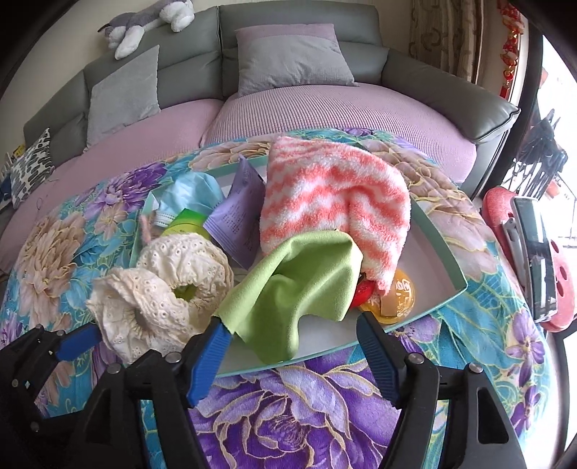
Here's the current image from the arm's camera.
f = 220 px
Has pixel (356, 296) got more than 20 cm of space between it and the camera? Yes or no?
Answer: no
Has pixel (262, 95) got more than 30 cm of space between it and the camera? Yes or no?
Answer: yes
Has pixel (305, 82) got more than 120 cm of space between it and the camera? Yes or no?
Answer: no
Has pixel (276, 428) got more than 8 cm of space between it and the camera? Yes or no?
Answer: yes
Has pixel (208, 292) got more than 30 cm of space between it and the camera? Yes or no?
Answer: no
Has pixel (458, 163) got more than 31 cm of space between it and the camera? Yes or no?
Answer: yes
